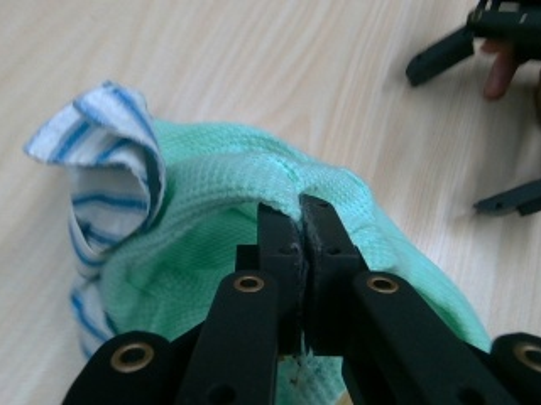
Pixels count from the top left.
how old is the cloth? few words Can't tell from the photo.
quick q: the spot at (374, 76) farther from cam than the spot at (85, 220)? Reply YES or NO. YES.
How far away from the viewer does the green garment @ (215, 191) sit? 4.1 in.
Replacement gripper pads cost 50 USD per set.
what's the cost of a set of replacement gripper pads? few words 50 USD per set
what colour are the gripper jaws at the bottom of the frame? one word Black
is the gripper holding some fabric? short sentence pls Yes, the jaws are pinching a piece of fabric.
